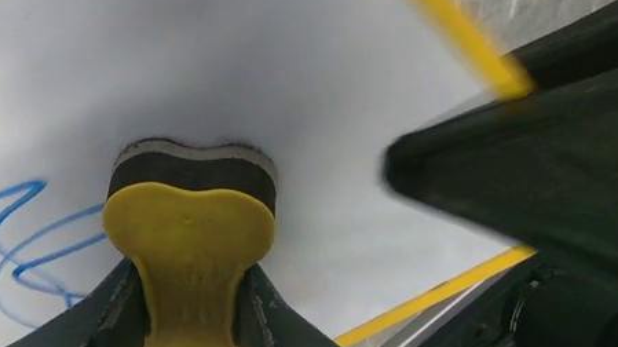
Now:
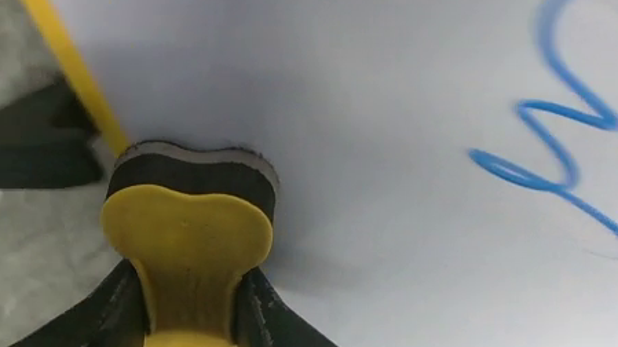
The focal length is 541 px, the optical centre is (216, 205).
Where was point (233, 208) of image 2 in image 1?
moved
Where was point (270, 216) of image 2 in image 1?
moved
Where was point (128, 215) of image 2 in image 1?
moved
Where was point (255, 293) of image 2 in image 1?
on the gripper
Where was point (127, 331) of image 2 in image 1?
on the gripper
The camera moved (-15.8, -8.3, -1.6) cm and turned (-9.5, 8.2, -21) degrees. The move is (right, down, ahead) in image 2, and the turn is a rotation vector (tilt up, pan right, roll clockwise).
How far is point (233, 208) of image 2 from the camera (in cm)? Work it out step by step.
Same point in image 1: it moved, so can't triangulate
Depth ≈ 11.6 cm
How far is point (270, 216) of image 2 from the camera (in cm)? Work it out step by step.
Same point in image 1: it moved, so can't triangulate
Depth ≈ 11.8 cm
